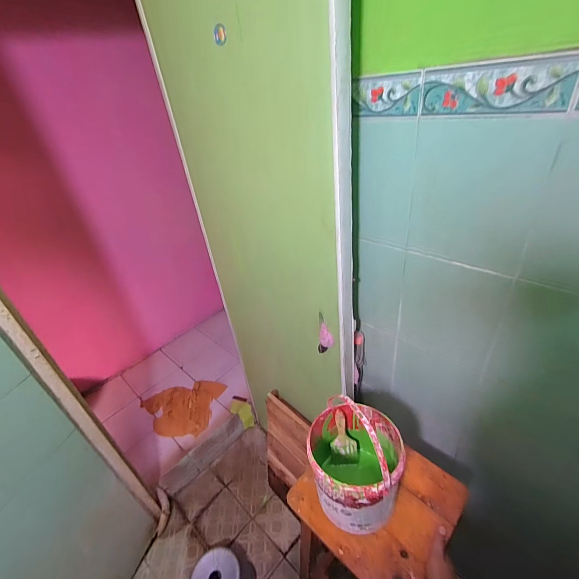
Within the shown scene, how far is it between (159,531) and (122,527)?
30.9 centimetres

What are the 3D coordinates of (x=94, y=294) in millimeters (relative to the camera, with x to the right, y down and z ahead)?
(-1409, 37, 2284)

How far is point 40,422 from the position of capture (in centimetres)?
94.1

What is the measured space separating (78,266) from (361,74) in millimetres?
2262

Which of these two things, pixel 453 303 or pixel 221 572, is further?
pixel 221 572

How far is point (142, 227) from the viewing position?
2.318 metres

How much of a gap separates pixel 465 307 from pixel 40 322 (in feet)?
8.069

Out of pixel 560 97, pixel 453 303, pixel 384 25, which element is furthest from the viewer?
pixel 453 303

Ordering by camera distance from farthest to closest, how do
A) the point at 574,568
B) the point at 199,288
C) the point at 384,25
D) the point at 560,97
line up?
the point at 199,288 > the point at 574,568 > the point at 384,25 > the point at 560,97

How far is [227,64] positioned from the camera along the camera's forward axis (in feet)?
2.191

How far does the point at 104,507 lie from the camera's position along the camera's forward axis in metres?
1.203

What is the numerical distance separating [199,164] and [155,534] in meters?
1.686

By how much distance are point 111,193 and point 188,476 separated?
182.3 cm

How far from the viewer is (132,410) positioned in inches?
82.65

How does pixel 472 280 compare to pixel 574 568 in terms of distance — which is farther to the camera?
pixel 574 568

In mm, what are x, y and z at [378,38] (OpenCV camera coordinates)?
(155, -437, 550)

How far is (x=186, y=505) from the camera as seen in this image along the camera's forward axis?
1.623 metres

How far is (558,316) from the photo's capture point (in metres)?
0.547

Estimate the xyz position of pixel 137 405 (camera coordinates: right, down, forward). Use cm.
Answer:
(-102.5, 78.2, 213.1)

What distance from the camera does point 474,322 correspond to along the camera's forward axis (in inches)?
26.06

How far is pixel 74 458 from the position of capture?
1051 millimetres

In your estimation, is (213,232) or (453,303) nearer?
(453,303)

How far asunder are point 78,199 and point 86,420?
1.545 meters
